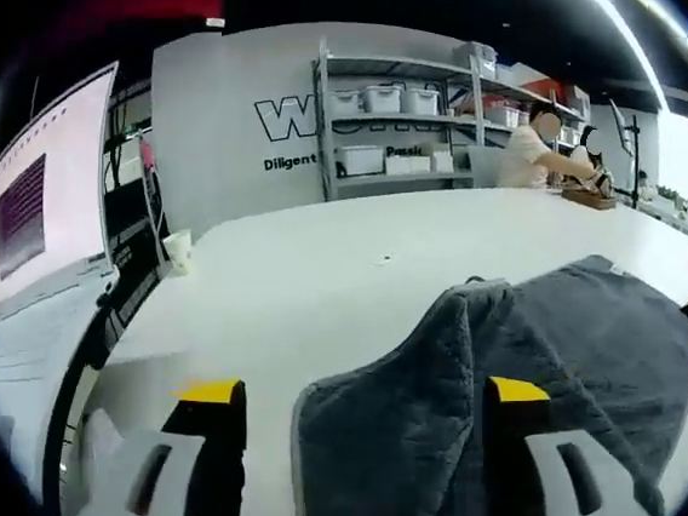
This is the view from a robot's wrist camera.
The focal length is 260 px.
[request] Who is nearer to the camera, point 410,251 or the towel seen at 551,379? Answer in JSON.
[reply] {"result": "towel seen at 551,379"}
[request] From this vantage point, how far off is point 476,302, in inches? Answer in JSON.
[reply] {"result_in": 7.5}
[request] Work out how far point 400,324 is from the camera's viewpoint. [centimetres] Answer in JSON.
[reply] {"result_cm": 28.3}
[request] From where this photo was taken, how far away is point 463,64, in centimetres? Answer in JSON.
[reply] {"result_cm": 232.7}
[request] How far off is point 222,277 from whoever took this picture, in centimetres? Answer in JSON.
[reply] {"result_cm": 46.0}
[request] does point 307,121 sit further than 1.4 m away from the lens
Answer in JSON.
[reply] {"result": true}
